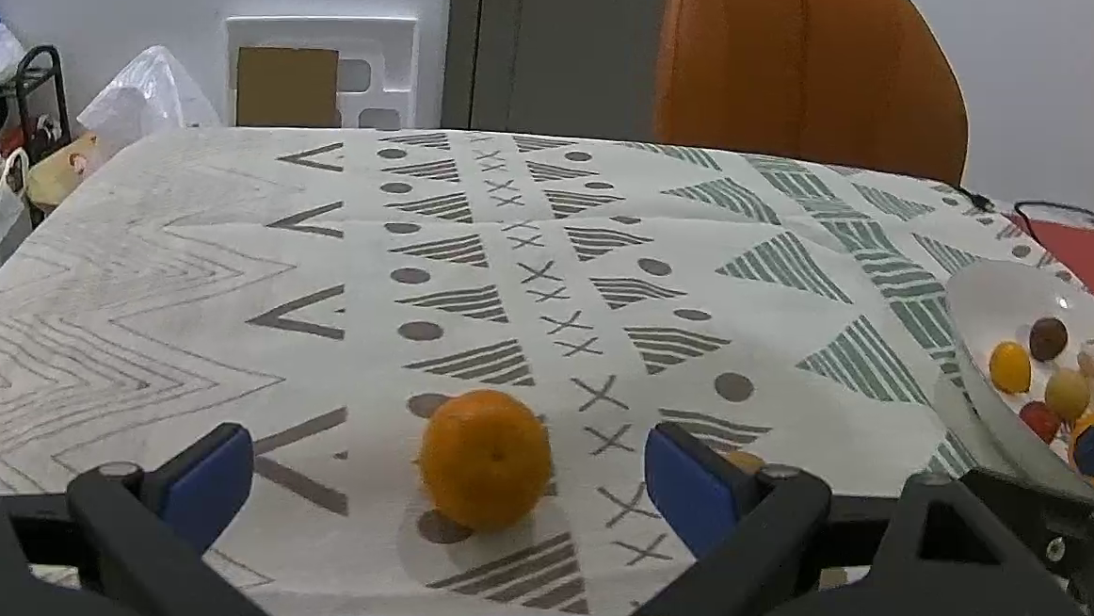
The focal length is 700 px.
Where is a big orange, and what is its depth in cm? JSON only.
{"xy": [487, 460], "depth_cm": 20.0}
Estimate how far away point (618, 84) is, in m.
1.696
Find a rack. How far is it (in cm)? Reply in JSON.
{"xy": [42, 64], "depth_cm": 151.8}
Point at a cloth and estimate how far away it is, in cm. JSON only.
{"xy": [309, 289], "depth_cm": 31.5}
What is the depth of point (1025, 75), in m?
0.852
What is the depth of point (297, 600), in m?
0.184
